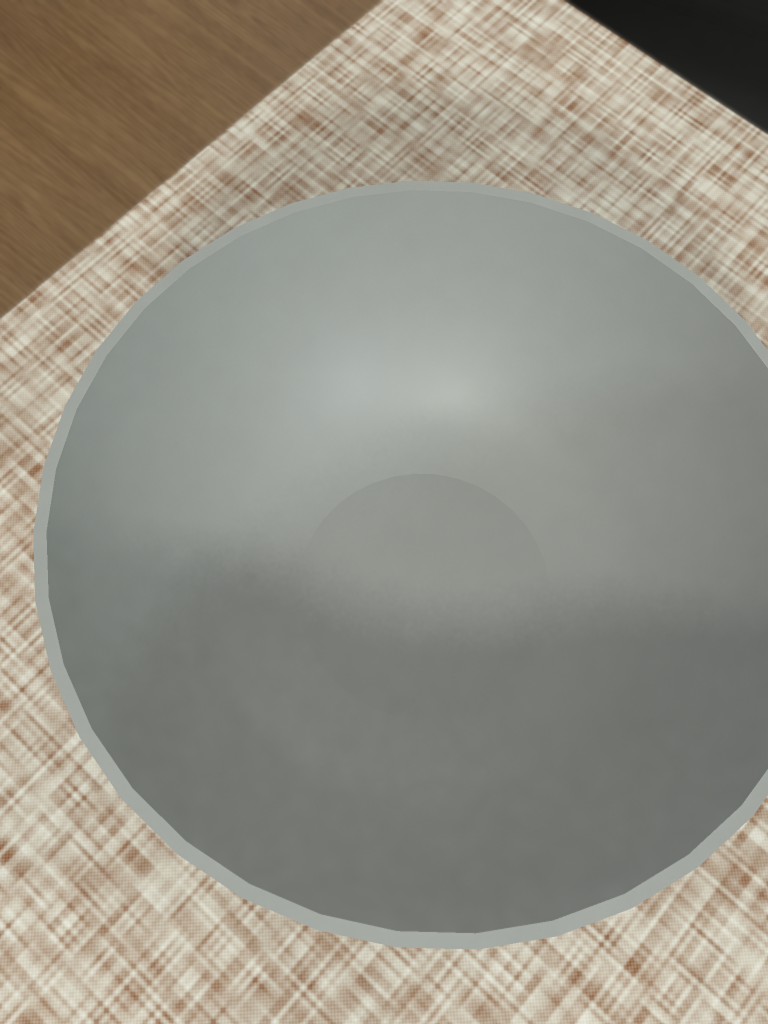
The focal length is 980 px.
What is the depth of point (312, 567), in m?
0.294
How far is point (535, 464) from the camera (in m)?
0.301
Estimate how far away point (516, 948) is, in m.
0.262
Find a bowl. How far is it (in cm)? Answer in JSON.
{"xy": [420, 564], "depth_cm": 29.5}
